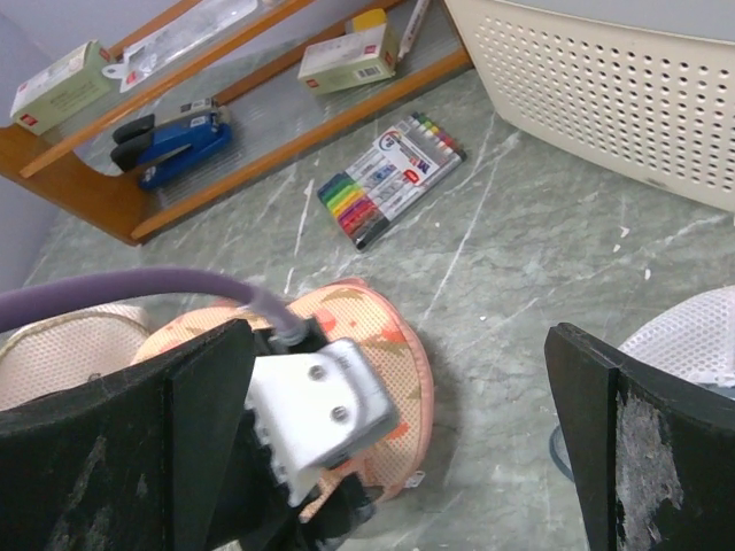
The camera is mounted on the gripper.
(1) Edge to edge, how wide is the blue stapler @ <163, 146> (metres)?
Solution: Approximately 0.069 m.
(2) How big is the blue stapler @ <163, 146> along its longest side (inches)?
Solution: Probably 6.1 in.
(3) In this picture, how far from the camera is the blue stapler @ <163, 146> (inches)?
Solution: About 25.2 in from the camera.
